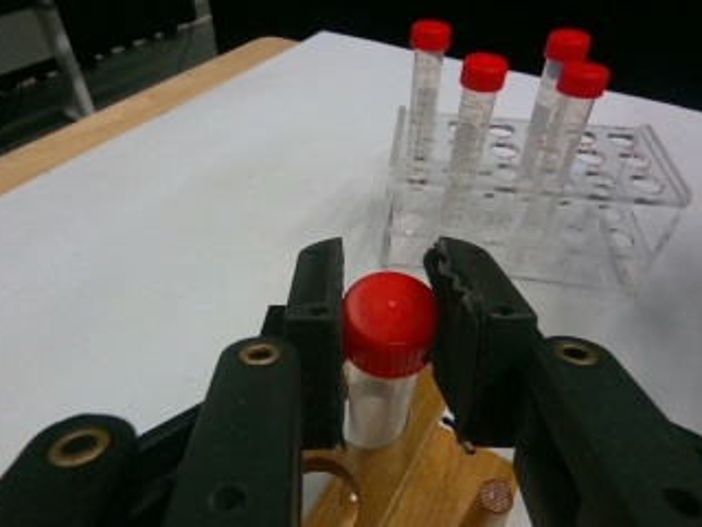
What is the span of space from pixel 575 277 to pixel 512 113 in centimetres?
22.5

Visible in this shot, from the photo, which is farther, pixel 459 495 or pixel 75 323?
pixel 75 323

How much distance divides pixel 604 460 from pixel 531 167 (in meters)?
0.246

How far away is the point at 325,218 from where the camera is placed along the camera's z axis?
0.343 m

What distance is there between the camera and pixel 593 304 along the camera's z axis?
0.932 ft

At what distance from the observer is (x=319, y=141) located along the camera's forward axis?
42.3cm

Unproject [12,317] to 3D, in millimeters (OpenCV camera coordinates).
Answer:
(-199, 32, 275)

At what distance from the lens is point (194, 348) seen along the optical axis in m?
0.259

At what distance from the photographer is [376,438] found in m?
0.122

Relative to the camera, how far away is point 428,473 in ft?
0.642

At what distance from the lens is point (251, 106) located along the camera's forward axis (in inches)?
18.67

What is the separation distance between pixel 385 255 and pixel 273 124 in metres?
0.217

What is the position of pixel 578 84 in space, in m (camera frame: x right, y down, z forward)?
(0.104, -0.082, 0.218)

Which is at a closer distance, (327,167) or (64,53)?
(327,167)

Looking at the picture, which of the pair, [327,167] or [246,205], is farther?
[327,167]

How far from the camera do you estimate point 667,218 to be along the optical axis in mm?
303

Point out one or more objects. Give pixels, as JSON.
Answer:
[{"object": "clear rack", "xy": [582, 207]}]

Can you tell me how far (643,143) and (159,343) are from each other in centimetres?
30.5
